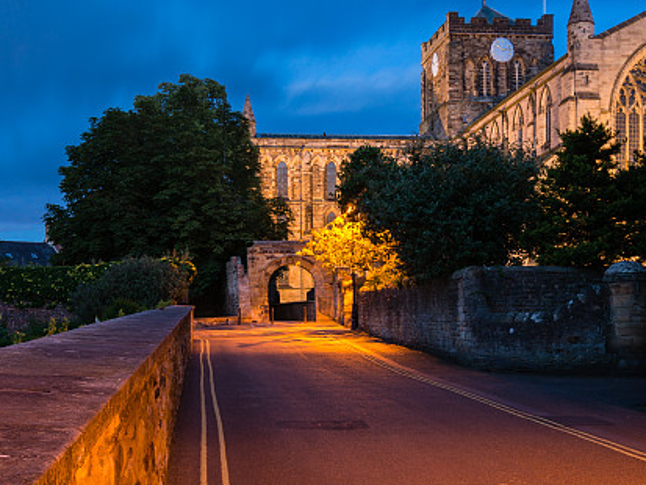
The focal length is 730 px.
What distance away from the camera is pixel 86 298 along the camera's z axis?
29304 millimetres

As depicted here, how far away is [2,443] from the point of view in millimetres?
2370

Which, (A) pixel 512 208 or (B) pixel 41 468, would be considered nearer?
(B) pixel 41 468

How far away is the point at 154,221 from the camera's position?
46.7m

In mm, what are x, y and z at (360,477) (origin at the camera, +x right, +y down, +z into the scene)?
(388, 2480, 8001)

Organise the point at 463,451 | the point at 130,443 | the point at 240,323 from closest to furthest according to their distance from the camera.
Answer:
the point at 130,443 < the point at 463,451 < the point at 240,323

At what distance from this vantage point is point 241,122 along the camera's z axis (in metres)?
57.2

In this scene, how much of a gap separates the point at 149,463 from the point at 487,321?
47.7 feet

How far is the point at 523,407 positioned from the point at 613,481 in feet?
16.9

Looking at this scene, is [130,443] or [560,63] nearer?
[130,443]

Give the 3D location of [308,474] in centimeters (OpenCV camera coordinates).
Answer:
(-16, 251, 819)

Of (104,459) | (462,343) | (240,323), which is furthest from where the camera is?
(240,323)

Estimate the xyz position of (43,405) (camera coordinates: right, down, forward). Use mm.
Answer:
(-1189, 688, 3117)

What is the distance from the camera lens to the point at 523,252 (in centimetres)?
2377

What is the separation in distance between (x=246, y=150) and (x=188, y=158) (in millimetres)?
10131

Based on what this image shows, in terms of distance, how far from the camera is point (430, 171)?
76.6 ft

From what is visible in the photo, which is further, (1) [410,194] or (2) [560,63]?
(2) [560,63]

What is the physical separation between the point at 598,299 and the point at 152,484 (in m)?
15.3

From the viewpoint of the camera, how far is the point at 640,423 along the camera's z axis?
11.7m

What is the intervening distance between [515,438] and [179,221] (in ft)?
124

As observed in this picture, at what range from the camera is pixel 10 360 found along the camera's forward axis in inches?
189

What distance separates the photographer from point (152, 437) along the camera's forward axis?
6.07m

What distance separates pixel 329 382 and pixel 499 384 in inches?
147
